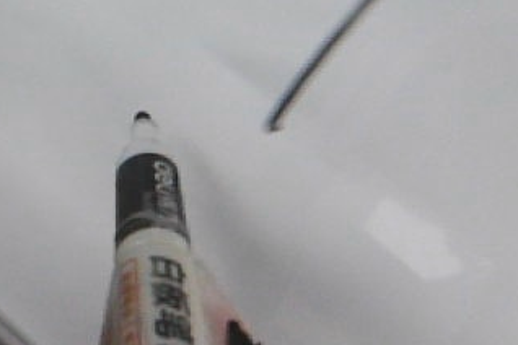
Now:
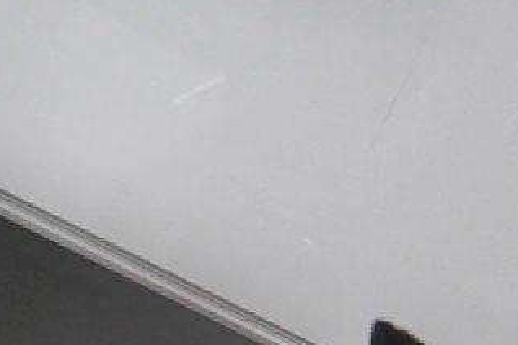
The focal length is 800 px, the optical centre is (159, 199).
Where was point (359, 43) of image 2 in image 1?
out of view
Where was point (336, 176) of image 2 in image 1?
out of view
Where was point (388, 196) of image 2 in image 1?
out of view
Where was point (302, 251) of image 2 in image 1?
out of view
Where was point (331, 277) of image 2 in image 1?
out of view
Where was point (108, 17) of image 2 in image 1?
out of view
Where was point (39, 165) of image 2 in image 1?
out of view
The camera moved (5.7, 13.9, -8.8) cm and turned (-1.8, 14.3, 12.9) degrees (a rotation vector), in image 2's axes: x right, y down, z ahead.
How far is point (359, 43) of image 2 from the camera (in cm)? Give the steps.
Same point in image 1: out of view, so can't triangulate
Estimated depth ≈ 33.5 cm
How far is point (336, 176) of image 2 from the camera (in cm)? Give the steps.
Same point in image 1: out of view, so can't triangulate
Estimated depth ≈ 37.5 cm
